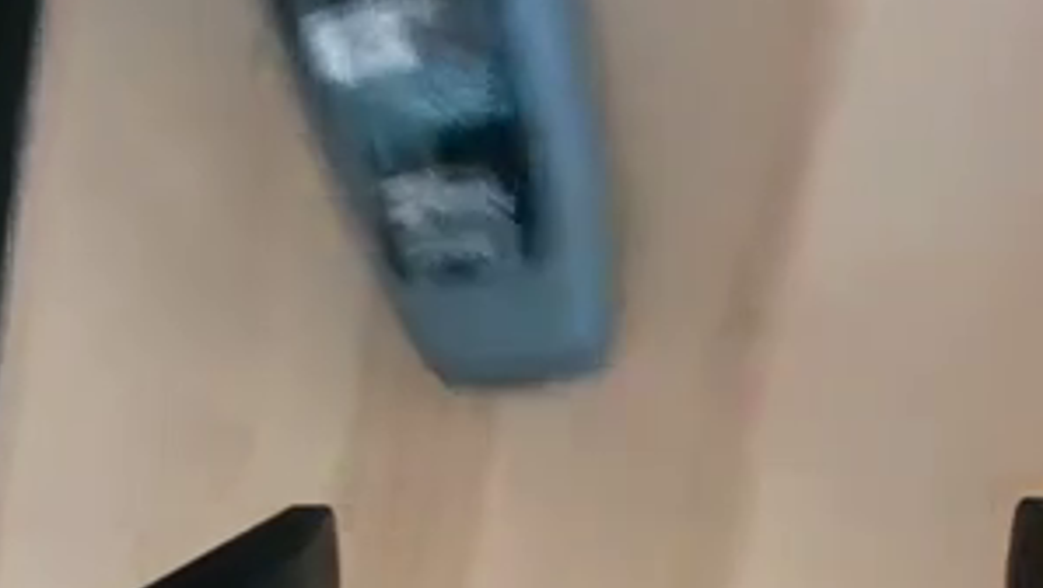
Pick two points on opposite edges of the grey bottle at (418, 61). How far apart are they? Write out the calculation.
Real span: about 4.2 cm
Endpoints: (298, 83), (587, 32)
Span in pixels = sqrt((587 - 298)^2 + (83 - 32)^2) = 293 px
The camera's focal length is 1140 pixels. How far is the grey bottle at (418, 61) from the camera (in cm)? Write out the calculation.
Distance = focal length * real span / span in pixels = 1140 * 4.2 / 293 = 16.3 cm
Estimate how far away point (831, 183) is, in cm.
17.9
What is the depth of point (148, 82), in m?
0.198
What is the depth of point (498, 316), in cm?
17.1
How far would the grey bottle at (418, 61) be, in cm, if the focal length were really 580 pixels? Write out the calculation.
Distance = focal length * real span / span in pixels = 580 * 4.2 / 293 = 8.3 cm
